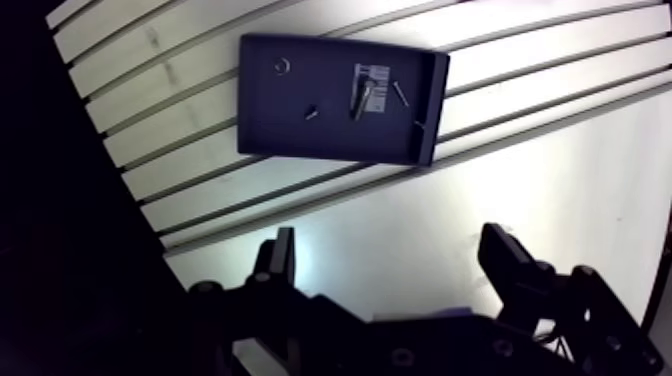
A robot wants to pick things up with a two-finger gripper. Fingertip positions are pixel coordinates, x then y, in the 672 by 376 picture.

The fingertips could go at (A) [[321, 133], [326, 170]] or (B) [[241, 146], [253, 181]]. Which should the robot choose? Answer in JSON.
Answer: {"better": "A", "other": "finger_hits_object"}

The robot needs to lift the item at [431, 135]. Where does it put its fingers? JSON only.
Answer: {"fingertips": [[334, 163], [336, 142]]}

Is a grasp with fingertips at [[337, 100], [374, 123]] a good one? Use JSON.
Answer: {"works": true}

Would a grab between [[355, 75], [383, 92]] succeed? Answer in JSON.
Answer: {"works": true}

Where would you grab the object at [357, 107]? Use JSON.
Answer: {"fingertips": [[350, 72], [382, 108]]}

